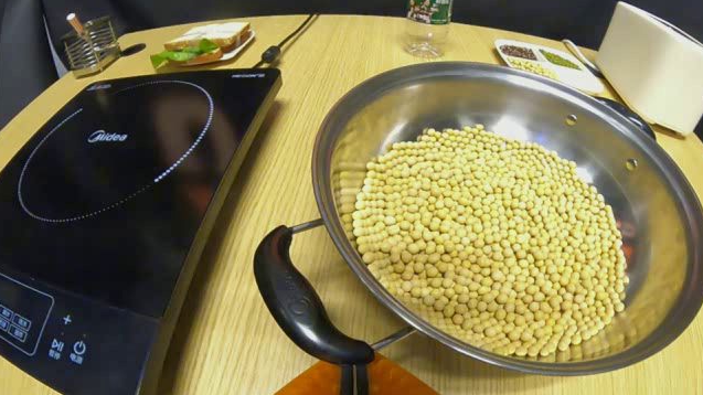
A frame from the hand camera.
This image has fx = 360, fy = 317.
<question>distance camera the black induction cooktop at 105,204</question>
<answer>around 7 inches</answer>
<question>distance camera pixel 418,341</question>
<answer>around 7 inches</answer>
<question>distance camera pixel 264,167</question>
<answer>around 11 inches</answer>
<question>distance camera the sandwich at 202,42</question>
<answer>around 16 inches</answer>
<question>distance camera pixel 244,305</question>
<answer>around 8 inches</answer>
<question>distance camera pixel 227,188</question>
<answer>around 8 inches</answer>
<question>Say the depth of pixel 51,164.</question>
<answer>around 9 inches</answer>
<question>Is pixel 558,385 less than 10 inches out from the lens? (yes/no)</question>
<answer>yes</answer>
